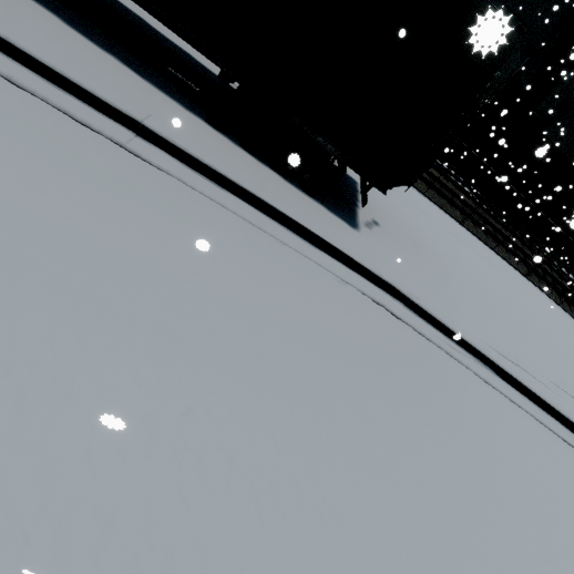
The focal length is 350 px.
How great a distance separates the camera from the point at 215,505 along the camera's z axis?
8.25 feet

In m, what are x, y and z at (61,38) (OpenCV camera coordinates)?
(-3.15, -3.48, 5.20)

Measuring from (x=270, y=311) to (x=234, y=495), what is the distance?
2042mm

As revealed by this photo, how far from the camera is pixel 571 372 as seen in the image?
28.3 ft

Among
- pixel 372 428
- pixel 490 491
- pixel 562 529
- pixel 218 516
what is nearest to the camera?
pixel 218 516

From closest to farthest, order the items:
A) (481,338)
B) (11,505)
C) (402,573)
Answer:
(11,505), (402,573), (481,338)

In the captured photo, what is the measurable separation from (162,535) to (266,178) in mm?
5053

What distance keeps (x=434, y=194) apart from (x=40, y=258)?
13.9 m

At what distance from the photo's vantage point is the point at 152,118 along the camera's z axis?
5.11 metres

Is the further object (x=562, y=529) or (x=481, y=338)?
(x=481, y=338)

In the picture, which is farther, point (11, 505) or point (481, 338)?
point (481, 338)

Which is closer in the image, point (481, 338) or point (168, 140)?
point (168, 140)

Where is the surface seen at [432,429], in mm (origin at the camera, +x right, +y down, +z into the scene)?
(1891, 1843, 4464)

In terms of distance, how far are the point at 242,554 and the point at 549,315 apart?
1295 centimetres

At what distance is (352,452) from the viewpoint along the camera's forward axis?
11.5 ft

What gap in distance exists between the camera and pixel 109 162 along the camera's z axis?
4399mm

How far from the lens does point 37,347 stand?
2.60m

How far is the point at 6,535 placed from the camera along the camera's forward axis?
1902 millimetres

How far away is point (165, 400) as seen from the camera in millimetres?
2842

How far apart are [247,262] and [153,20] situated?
702 cm

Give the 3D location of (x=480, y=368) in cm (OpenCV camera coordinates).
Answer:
(354, 149, 629)

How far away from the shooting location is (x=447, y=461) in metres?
4.20

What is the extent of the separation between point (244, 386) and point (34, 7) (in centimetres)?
626
